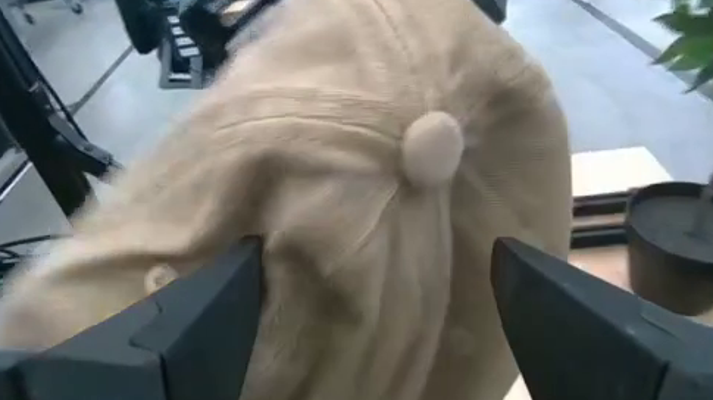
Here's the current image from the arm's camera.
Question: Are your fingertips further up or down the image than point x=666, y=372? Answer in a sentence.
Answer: In the image, the fingertips appear further up.

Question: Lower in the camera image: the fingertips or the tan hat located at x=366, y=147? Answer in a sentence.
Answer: In the camera image, the fingertips appear lower than the tan hat located at x=366, y=147.

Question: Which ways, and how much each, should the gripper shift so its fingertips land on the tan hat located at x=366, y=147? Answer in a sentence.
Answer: The gripper-frame move from the fingertips to the tan hat located at x=366, y=147 is 0.3cm to the left, 2.7cm up and 0.6cm forward.

